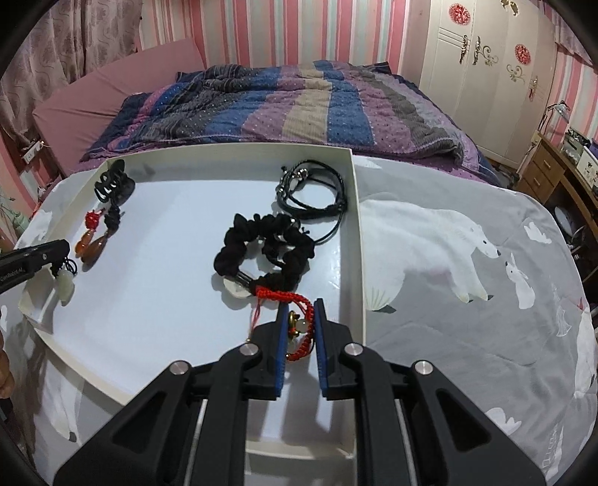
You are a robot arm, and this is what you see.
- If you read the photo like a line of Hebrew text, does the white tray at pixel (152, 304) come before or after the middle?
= after
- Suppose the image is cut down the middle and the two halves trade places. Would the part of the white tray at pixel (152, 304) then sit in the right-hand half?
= yes
